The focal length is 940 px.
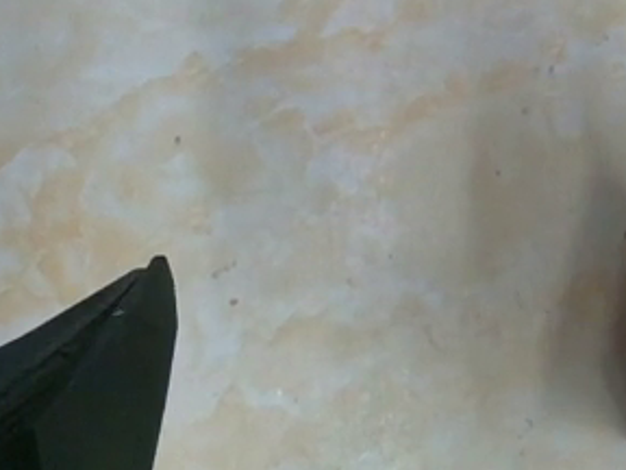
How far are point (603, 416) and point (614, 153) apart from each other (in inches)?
4.14

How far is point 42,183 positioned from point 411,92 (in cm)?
12.6

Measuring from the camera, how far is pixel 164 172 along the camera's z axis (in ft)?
1.007

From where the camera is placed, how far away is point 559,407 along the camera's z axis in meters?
0.363

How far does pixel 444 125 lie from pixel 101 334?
0.235 m

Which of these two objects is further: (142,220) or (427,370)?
(427,370)

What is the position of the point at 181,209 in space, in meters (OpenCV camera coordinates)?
(-0.041, -0.008, 0.310)

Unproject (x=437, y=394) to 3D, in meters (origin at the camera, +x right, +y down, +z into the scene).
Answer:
(0.046, 0.058, 0.346)

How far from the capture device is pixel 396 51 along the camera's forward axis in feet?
1.073

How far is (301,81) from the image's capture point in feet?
1.041

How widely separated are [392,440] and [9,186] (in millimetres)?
156

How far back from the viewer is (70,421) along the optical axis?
0.109 meters

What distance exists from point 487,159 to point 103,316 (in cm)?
24.0

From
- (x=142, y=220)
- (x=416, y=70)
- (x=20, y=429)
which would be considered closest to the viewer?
(x=20, y=429)

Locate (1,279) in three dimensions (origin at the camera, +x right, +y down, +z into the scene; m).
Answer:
(-0.092, 0.013, 0.295)

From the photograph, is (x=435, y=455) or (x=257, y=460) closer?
(x=257, y=460)

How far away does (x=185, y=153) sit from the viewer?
308 mm

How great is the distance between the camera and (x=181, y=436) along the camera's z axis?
1.041 feet

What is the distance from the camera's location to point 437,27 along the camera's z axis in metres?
0.331

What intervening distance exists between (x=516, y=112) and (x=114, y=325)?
0.250m

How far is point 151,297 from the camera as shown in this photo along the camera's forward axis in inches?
5.47

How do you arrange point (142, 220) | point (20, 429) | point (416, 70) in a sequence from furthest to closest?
1. point (416, 70)
2. point (142, 220)
3. point (20, 429)
